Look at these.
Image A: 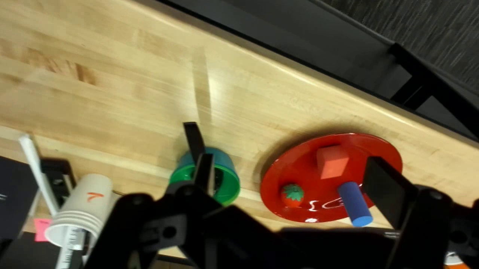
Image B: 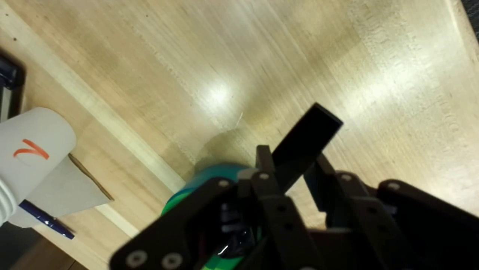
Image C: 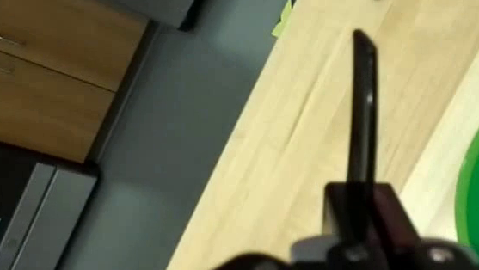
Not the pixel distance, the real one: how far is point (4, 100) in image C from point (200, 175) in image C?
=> 85.3 centimetres
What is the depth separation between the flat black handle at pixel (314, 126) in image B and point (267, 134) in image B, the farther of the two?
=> 9.8 centimetres
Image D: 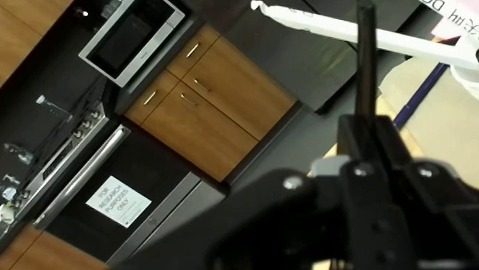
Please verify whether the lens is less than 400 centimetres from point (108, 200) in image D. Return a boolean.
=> True
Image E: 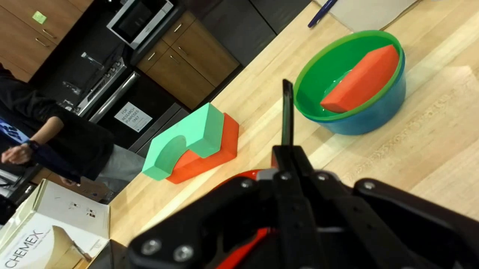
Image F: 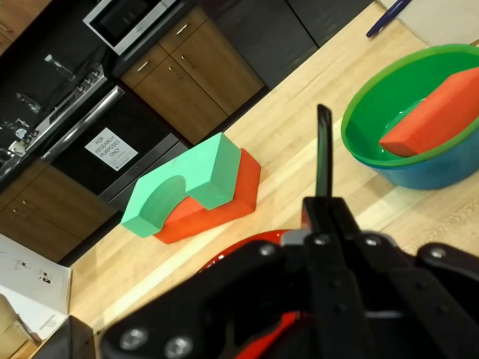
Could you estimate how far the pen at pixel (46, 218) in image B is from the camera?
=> 40.8 centimetres
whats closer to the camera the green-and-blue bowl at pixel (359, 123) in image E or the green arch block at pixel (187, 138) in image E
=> The green-and-blue bowl
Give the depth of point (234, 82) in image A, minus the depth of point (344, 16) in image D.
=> -202.1 centimetres
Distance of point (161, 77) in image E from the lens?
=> 260.1 centimetres
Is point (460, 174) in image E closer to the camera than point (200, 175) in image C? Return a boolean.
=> True
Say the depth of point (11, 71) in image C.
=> 244.0 centimetres
